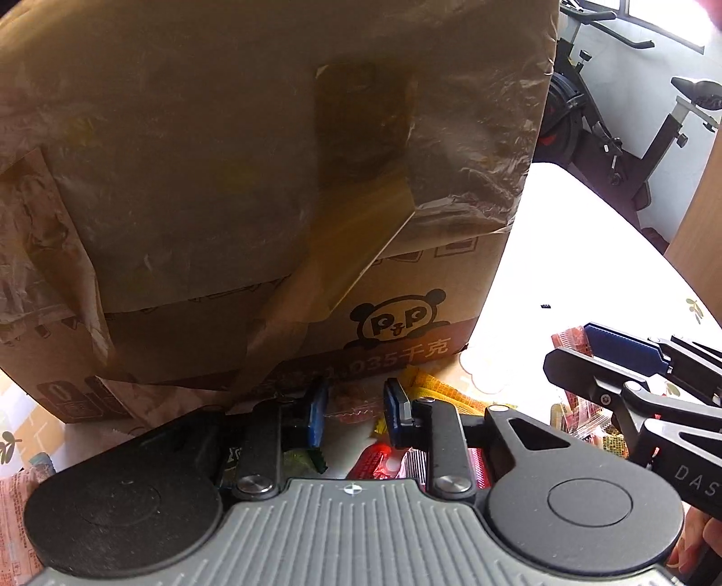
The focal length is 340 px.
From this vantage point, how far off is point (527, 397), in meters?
Point (527, 397) sits about 0.17 m away.
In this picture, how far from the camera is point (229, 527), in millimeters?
Maybe 46 mm.
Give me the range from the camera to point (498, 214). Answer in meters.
Somewhere near 0.12 m.
